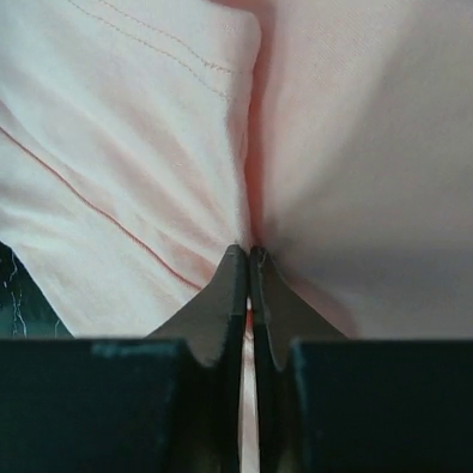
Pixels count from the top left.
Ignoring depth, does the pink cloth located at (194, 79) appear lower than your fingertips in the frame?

no

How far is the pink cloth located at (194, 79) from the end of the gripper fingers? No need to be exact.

roughly 2 in

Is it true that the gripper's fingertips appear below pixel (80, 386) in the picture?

no

